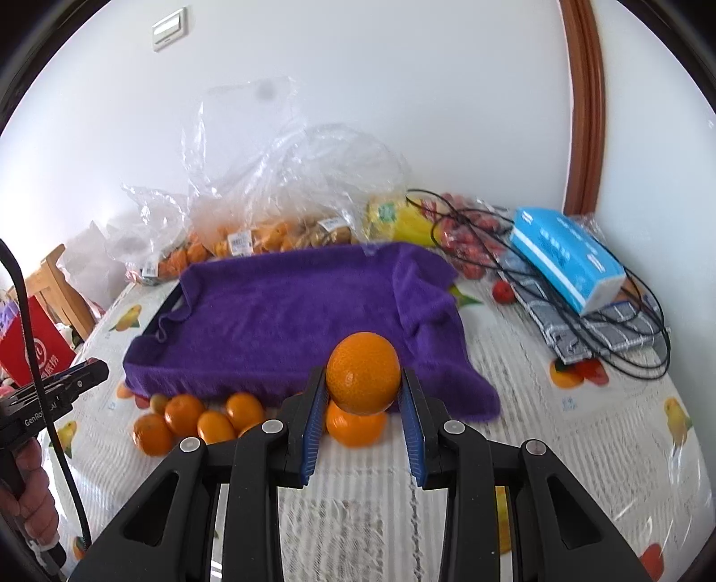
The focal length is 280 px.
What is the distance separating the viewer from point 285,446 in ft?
0.240

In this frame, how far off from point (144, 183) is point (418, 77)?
0.617 meters

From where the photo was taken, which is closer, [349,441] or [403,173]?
[349,441]

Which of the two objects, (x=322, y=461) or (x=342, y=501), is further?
(x=322, y=461)

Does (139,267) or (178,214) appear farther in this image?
(139,267)

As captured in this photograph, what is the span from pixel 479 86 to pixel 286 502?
616 mm

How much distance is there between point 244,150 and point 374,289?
255 mm

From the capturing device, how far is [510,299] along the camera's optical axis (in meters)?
0.288

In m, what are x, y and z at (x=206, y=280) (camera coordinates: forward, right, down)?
(0.366, -0.235, -0.035)

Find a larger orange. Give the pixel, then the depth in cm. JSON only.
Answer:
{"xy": [356, 428], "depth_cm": 17.2}

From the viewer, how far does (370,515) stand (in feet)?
0.479

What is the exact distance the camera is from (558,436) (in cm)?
16.4

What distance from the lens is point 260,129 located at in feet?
0.987

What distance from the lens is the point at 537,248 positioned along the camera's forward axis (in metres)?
0.294

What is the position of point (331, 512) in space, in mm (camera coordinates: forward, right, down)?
(149, -22, 143)

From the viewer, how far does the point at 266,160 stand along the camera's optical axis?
29.8cm

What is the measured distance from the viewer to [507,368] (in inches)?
8.86

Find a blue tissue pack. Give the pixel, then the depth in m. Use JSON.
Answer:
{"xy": [566, 264], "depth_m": 0.249}

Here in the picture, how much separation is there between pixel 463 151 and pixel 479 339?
363mm
